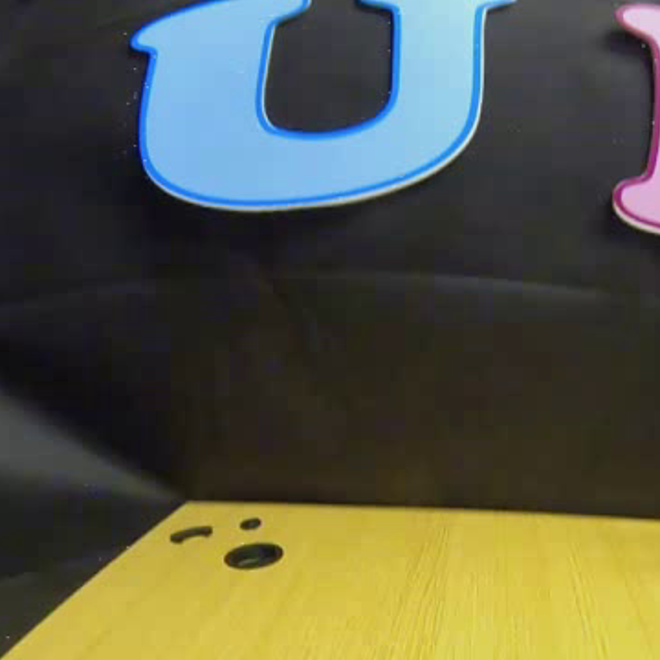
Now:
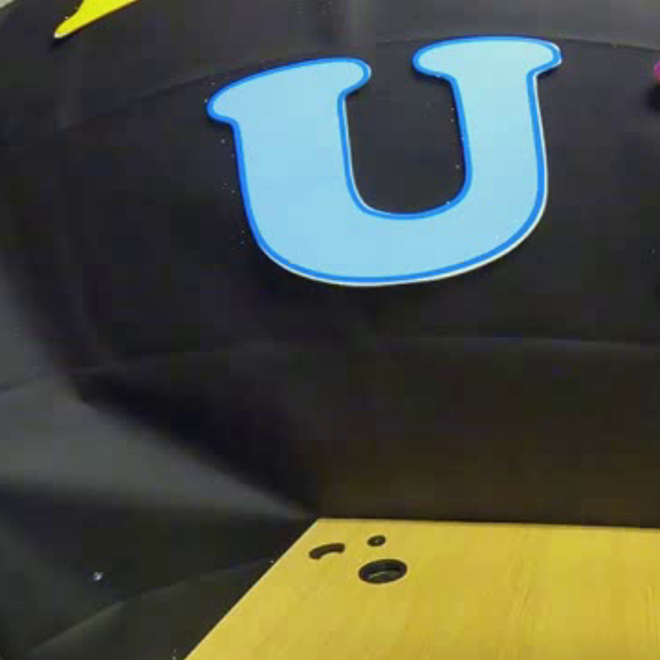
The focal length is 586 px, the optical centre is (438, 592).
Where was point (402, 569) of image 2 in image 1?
[278, 554]
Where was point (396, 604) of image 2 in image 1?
[268, 591]
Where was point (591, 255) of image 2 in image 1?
[523, 182]
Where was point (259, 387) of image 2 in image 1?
[125, 335]
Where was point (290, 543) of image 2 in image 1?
[150, 527]
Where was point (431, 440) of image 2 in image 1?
[318, 400]
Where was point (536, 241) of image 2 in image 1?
[461, 167]
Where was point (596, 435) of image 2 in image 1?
[514, 396]
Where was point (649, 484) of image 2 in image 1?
[574, 457]
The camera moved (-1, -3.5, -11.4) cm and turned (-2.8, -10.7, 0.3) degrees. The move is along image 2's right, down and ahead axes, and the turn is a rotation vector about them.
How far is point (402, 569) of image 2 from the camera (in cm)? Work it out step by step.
Same point in image 1: (278, 554)
Lens distortion: too large to triangulate
Estimated depth ≈ 65.1 cm
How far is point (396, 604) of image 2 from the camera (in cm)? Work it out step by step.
Same point in image 1: (268, 591)
Lens distortion: small
Without the rotation = (268, 591) rotated by (2.8, 10.7, -0.3) degrees = (382, 563)
Parallax in y = 563 - 604 = -41 px
Pixels from centre = 563 - 592 = -29 px
Depth = (focal length · move down - pixels from centre · move ahead) / parallax = (586 · (-3.5) - (-29) · (-11.4)) / (-41) = (-2051 - 330.6) / (-41) = -2381.6 / (-41) = 58.1 cm
